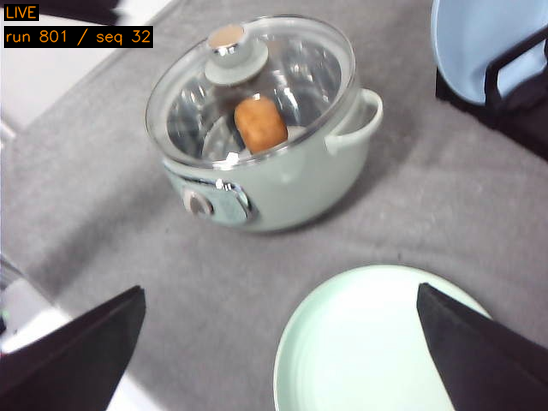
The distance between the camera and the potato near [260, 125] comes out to forty-five centimetres.
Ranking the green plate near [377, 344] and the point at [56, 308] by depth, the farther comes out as the point at [56, 308].
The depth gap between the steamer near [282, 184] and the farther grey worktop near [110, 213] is nineteen centimetres.
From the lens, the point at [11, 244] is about fifty-nine centimetres away.
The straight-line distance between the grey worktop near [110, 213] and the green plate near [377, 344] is forty-one centimetres.
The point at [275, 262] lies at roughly forty-five centimetres from the camera.
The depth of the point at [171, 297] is forty-six centimetres.
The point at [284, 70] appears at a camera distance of fifty centimetres.
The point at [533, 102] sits forty-six centimetres from the camera.
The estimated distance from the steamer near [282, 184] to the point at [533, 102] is thirty-two centimetres.
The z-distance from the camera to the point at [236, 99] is fifty-three centimetres.
